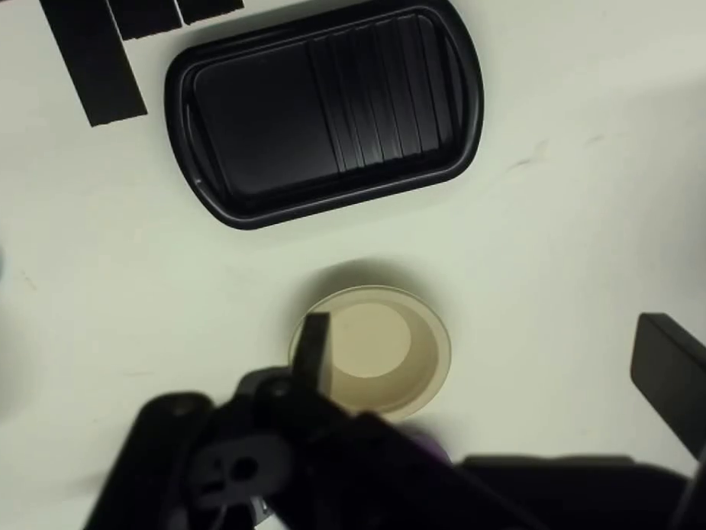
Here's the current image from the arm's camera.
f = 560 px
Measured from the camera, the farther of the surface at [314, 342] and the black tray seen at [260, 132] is the black tray seen at [260, 132].
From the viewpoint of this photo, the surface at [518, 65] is 476 millimeters away.
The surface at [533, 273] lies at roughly 555 millimeters from the camera.
